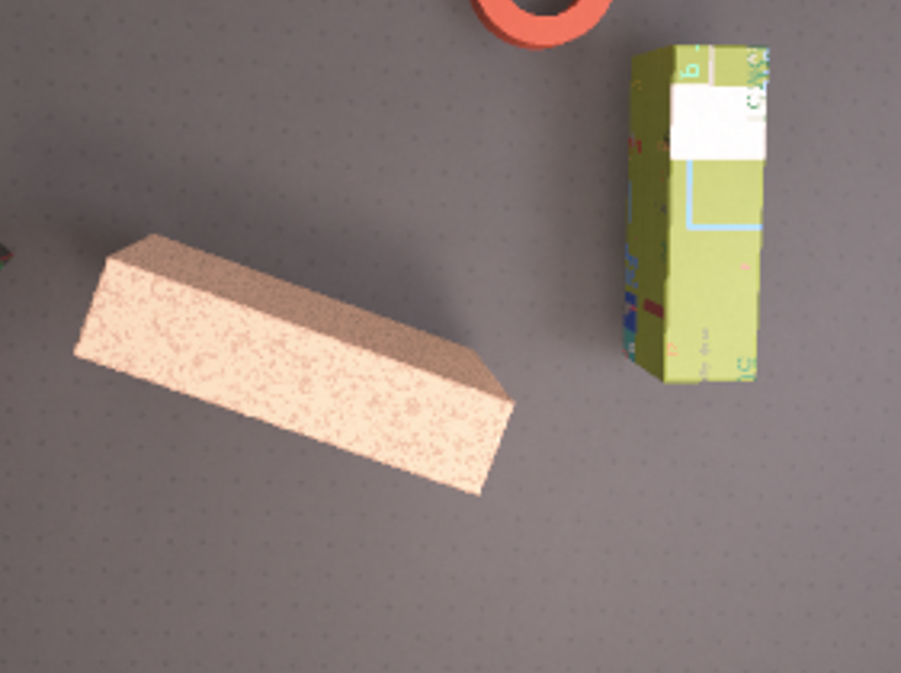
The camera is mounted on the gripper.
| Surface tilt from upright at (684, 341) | 89° |
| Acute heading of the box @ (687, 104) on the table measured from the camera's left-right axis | 89° |
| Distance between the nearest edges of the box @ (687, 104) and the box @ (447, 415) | 5.7 cm |
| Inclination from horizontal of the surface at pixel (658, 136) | 88° |
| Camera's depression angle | 79° |
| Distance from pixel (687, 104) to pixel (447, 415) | 13.1 cm |
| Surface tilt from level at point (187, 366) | 0° |
